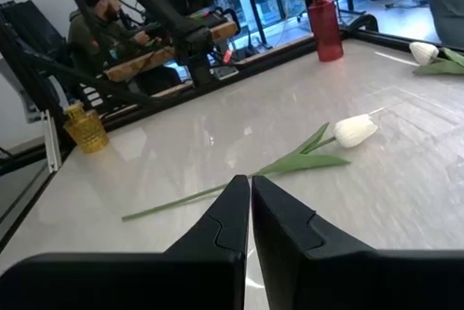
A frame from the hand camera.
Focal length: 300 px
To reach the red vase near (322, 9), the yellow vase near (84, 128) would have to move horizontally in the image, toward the right.
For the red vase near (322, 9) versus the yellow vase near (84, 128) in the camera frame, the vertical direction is up.
